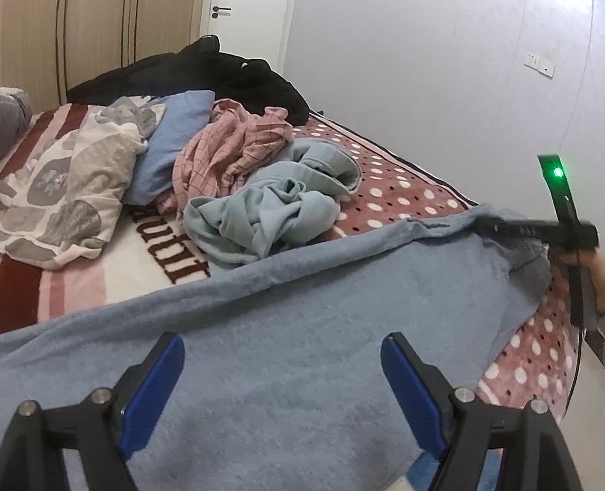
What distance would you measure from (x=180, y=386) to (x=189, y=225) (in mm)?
146

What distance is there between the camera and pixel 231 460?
5.09 inches

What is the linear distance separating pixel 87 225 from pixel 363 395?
279mm

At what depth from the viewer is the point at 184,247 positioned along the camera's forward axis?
0.27 metres

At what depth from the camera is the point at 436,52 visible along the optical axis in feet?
4.33

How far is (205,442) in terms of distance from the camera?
5.30 inches

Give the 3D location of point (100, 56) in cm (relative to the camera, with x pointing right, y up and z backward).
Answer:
(-117.0, 115.4, -113.8)

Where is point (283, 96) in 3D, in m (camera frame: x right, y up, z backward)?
(-0.039, 0.345, -0.608)

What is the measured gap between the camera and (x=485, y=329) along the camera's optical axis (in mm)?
228

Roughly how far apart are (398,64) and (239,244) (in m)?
1.91

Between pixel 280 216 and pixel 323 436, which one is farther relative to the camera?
pixel 280 216

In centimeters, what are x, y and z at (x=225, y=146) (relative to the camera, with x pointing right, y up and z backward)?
(-8.9, 11.7, -32.0)

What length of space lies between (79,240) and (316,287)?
23.1cm

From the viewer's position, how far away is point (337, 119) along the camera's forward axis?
2208 mm

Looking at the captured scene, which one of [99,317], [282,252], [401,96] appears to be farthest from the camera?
[401,96]

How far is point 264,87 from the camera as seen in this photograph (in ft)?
1.94

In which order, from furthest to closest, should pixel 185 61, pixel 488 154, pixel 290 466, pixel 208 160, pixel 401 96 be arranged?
pixel 401 96 → pixel 488 154 → pixel 185 61 → pixel 208 160 → pixel 290 466

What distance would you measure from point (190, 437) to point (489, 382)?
0.787 feet

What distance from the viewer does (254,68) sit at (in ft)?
1.92

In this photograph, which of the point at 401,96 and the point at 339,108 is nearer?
the point at 401,96

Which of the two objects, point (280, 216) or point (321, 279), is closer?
point (280, 216)

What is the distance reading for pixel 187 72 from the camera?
59.6cm

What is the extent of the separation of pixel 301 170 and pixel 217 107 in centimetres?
20.8
